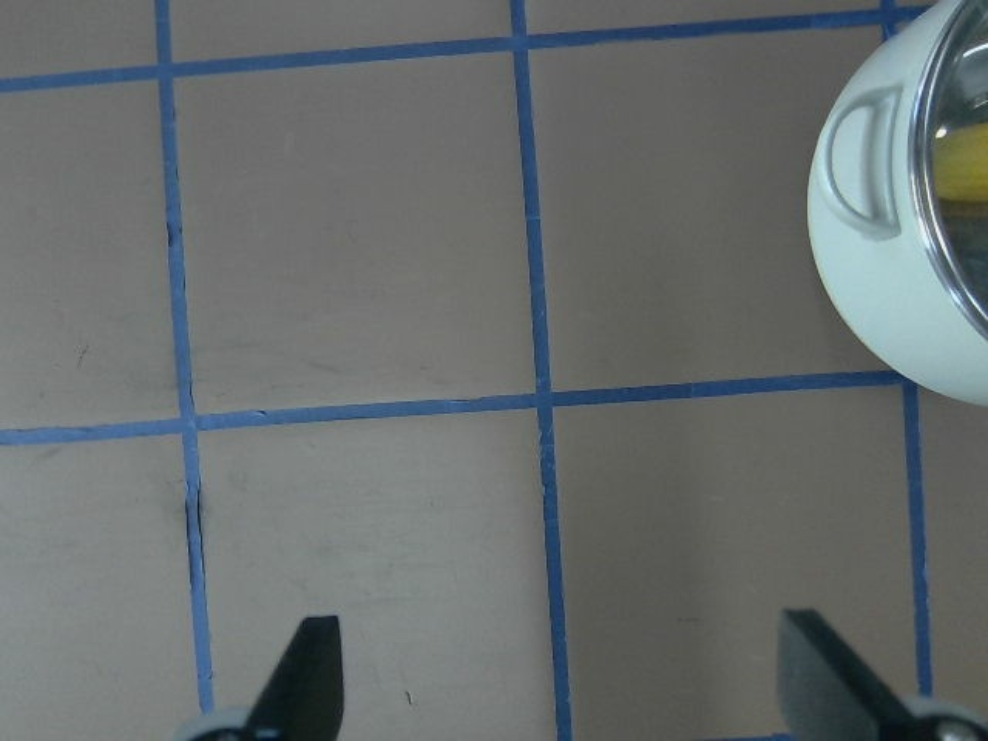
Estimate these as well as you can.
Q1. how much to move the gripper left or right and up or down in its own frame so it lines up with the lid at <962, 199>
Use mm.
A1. Move the gripper 250 millimetres right and 129 millimetres up.

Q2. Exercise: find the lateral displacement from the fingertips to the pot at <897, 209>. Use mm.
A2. Looks like 181 millimetres right.

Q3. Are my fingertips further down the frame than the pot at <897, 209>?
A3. Yes.

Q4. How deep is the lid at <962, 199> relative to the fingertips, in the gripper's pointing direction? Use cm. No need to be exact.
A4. 26 centimetres in the pointing direction.

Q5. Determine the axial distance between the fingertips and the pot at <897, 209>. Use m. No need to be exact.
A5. Approximately 0.20 metres.

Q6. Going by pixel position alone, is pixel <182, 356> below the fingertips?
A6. No.

